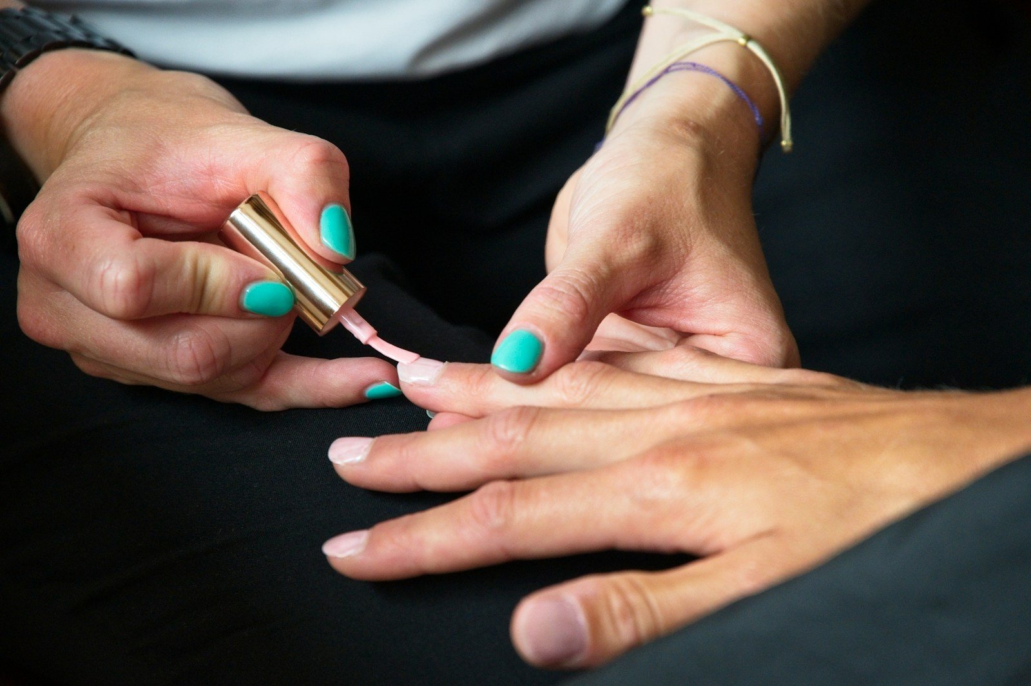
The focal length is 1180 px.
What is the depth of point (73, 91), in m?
0.302
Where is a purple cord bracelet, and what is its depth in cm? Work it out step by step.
Pixel: (703, 70)
Edges: (637, 89), (755, 103)
Span in pixels = √((755 − 637)² + (103 − 89)²) = 119 px
True span ≈ 3.3 cm
Distance = focal length × true span ÷ span in pixels = 1180 × 3.3 ÷ 119 = 32.7 cm
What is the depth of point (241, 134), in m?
0.271
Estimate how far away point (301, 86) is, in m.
0.361
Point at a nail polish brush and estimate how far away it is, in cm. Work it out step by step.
Pixel: (303, 273)
Edges: (235, 209), (412, 362)
Span in pixels = √((412 − 235)² + (362 − 209)²) = 234 px
True span ≈ 5.2 cm
Distance = focal length × true span ÷ span in pixels = 1180 × 5.2 ÷ 234 = 26.2 cm
